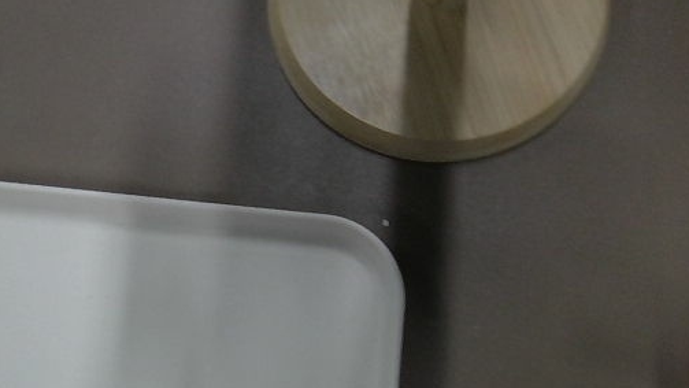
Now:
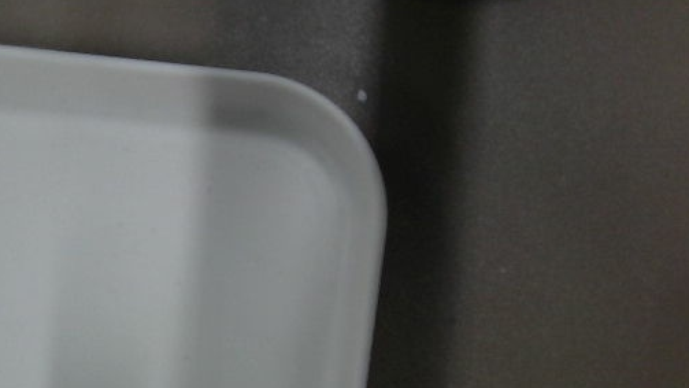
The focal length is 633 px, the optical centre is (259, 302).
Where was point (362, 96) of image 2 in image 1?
[385, 223]
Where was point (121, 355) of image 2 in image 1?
[244, 385]
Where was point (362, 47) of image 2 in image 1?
[384, 194]
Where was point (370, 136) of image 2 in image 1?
[391, 248]
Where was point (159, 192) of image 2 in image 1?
[264, 285]
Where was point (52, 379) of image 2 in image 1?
out of view
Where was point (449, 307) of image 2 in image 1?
[444, 350]
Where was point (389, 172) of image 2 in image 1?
[404, 269]
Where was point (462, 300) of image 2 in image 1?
[452, 346]
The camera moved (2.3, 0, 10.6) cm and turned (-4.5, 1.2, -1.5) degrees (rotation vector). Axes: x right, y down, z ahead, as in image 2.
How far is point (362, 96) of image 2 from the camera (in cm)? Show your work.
Same point in image 1: (385, 223)
Lens distortion: small
Corrected for the turn = (385, 223) rotated by (4.5, -1.2, 1.5) degrees = (375, 176)
Parallax in y = 176 - 96 = 80 px
Pixels from centre = 176 - 302 = -126 px
Depth = (focal length · move down - pixels from centre · move ahead) / parallax = (633 · 0 - (-126) · 10.6) / 80 = (0 - (-1335.6)) / 80 = 1335.6 / 80 = 16.7 cm
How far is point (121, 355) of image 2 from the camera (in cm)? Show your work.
Same point in image 1: (244, 385)
Lens distortion: small
Corrected for the turn = (244, 385) rotated by (4.5, -1.2, 1.5) degrees = (229, 334)
Parallax in x = 229 - 121 = 108 px
Pixels from centre = 229 - 259 = -30 px
Depth = (focal length · move right - pixels from centre · move ahead) / parallax = (633 · 2.3 - (-30) · 10.6) / 108 = (1455.9 - (-318)) / 108 = 1773.9 / 108 = 16.4 cm
